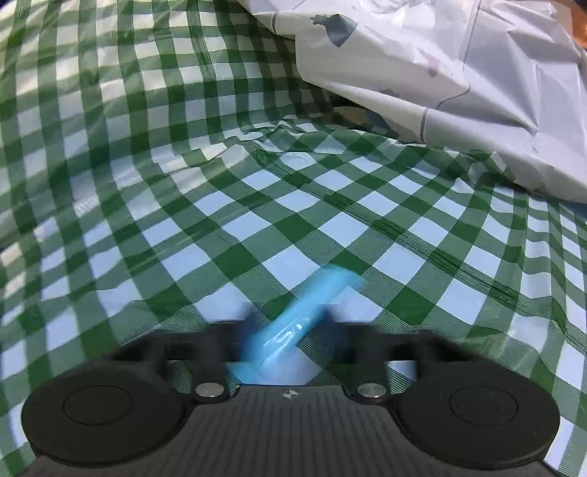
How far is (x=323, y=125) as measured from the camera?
1.383 ft

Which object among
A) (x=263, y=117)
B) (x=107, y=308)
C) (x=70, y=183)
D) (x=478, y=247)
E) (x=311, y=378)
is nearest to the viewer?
(x=311, y=378)

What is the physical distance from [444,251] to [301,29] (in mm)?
360

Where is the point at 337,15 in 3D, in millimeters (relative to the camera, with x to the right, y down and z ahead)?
(66, -329, 286)

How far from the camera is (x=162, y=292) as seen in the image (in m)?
0.167

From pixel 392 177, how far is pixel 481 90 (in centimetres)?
29.6

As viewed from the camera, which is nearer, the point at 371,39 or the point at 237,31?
the point at 371,39

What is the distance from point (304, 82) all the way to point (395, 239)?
41.1cm

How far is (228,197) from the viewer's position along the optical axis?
256mm

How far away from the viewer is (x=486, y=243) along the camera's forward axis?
0.621 ft

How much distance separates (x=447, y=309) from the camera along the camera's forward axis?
145 mm

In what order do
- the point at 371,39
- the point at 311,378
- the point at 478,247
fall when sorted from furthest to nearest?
the point at 371,39
the point at 478,247
the point at 311,378

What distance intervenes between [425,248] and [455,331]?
0.075 m

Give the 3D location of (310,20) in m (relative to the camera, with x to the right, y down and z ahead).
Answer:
(0.028, -0.325, 0.296)

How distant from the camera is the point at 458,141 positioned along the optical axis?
0.284m

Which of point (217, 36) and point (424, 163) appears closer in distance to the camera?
point (424, 163)

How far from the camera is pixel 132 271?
0.182 m

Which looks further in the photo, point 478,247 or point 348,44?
point 348,44

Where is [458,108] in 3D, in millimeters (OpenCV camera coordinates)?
(270, -223, 344)

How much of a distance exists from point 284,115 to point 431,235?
36.4cm

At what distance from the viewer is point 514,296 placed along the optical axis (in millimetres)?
143

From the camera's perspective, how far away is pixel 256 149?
0.329 m

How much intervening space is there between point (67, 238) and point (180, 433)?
0.283 meters
